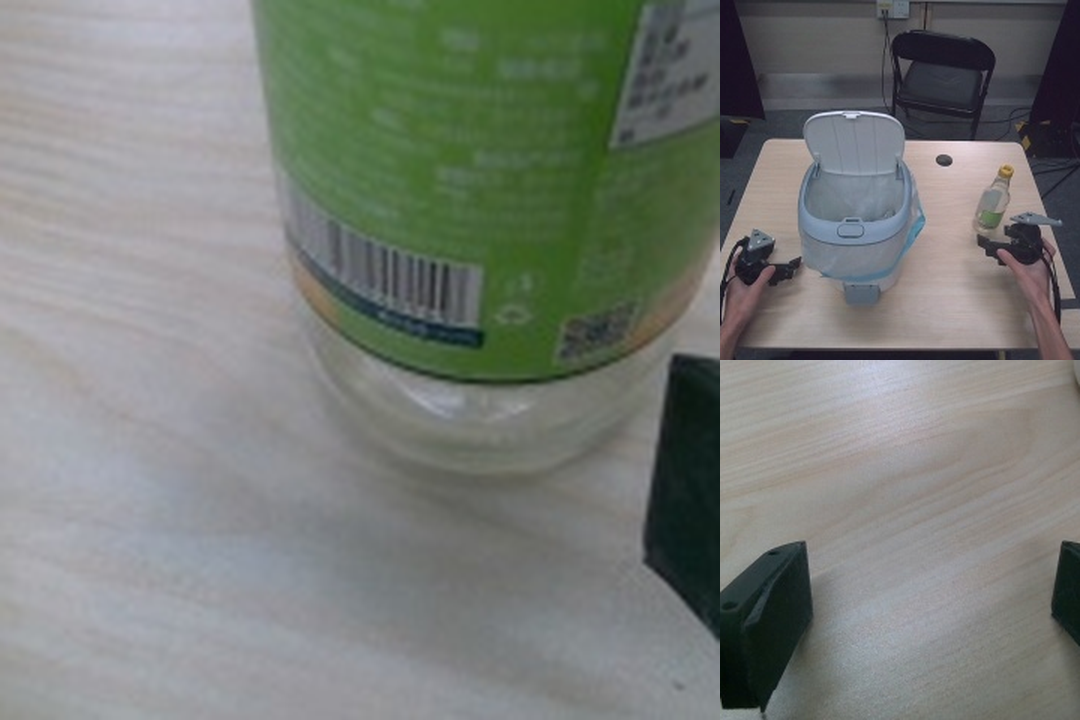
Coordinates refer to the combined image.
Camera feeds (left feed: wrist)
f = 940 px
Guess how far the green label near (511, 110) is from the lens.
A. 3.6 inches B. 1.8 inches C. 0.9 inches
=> A.
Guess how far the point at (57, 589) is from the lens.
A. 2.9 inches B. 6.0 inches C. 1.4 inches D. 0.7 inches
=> B.
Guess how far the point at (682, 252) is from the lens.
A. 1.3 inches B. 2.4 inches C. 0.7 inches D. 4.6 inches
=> D.
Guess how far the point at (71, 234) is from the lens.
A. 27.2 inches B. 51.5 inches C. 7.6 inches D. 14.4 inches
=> C.
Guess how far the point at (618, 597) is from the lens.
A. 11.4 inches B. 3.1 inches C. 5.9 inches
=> C.
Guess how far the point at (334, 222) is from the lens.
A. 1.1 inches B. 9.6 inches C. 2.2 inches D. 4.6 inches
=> D.
